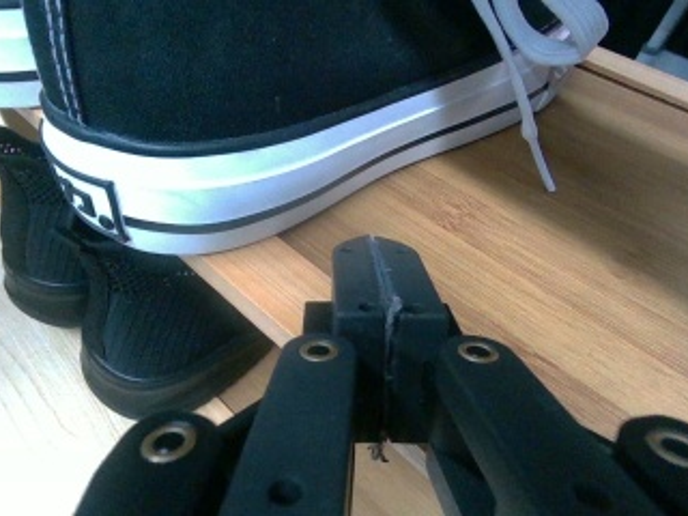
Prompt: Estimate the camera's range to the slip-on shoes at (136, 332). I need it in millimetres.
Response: 230

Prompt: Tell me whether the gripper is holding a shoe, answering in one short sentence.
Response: No, the gripper isn't holding a shoe.

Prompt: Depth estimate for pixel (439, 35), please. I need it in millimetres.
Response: 138

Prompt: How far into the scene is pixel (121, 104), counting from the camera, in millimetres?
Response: 94

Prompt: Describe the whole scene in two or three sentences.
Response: A dark sneaker with a thick white sole and white laces rests on a light wooden surface, with part of another white sole visible at the left edge. Black textured shoes with dark soles sit lower down on a pale floor. A black jointed gripper with its fingers closed reaches in from the bottom of the view.

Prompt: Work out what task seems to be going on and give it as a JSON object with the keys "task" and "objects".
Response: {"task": "possibly picking up or arranging shoes", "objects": ["dark sneaker with white sole", "black textured shoes", "wooden surface"]}

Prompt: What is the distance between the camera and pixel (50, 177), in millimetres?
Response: 235

